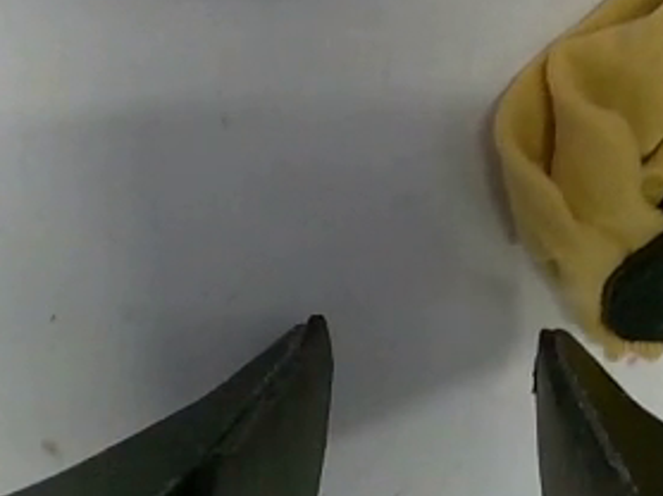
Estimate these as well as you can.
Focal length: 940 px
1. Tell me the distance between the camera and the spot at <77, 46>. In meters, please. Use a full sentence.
The distance between the lens and the spot at <77, 46> is 0.125m.
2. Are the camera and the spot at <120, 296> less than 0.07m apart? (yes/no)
No.
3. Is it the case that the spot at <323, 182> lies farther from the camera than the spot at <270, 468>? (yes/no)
Yes.
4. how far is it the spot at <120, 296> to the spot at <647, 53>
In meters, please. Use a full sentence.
The Euclidean distance from the spot at <120, 296> to the spot at <647, 53> measures 0.087m.
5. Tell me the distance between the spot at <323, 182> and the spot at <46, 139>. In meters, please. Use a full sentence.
As the crow flies, the spot at <323, 182> to the spot at <46, 139> is 0.039m.
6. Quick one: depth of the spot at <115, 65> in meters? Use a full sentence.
Measured from the camera, the spot at <115, 65> is 0.127m away.
